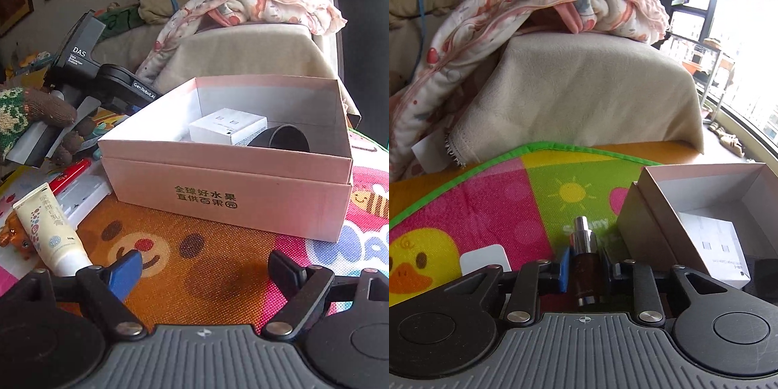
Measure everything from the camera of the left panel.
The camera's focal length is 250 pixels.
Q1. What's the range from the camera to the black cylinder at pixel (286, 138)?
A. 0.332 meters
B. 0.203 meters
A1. B

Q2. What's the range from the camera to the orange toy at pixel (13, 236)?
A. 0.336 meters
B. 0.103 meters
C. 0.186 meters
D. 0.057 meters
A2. C

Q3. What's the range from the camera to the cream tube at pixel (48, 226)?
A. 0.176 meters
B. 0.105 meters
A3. A

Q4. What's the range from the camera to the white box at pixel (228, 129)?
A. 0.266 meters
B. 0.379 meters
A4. A

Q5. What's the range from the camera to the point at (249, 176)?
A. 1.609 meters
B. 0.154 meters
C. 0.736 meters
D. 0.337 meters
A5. B

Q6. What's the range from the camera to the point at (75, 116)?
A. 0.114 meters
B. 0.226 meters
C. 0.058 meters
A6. B

